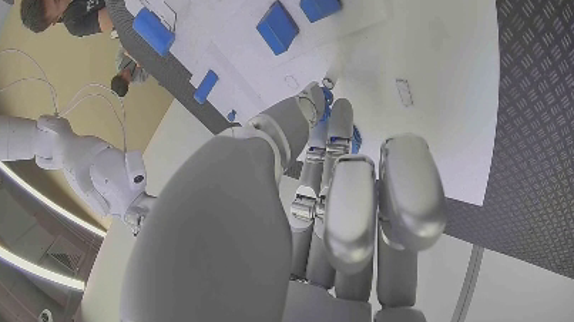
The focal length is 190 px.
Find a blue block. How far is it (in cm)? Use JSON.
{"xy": [277, 27], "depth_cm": 10.8}
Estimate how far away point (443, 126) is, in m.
0.103
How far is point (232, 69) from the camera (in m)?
0.215
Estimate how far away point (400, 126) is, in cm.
13.3
